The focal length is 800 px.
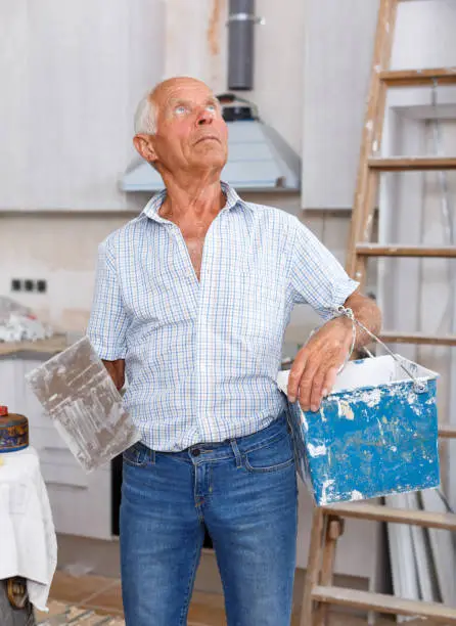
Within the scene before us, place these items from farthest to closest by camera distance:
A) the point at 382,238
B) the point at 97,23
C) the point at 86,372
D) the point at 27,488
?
the point at 97,23 > the point at 382,238 > the point at 27,488 > the point at 86,372

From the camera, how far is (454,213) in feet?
9.43

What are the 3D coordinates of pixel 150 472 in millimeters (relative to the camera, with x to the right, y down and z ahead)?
(-137, 283, 1426)

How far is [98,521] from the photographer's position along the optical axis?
319cm

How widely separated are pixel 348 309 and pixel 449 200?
1.65 m

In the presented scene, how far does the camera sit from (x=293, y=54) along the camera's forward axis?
327 cm

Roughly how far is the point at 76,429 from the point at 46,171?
2140mm

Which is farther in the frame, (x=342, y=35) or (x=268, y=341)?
(x=342, y=35)

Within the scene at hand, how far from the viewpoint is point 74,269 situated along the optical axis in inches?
146

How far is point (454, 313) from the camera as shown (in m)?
2.88

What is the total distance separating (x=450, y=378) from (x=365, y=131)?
0.99 metres

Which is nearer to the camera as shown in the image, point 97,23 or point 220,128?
point 220,128

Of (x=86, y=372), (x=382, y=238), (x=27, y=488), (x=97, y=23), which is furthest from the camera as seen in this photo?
(x=97, y=23)

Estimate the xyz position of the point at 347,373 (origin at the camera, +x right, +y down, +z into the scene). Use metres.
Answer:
(0.22, 0.11, 1.51)

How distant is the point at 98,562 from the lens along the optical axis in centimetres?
331

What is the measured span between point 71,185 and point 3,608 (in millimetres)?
1822

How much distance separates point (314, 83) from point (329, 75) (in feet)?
0.20

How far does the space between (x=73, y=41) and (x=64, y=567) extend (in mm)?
2154

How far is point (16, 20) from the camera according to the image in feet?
10.9

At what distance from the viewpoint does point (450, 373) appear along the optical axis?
9.55 ft

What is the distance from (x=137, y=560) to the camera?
1.43m

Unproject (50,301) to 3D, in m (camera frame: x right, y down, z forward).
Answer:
(-0.83, -0.06, 3.75)

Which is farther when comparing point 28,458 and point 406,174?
point 406,174
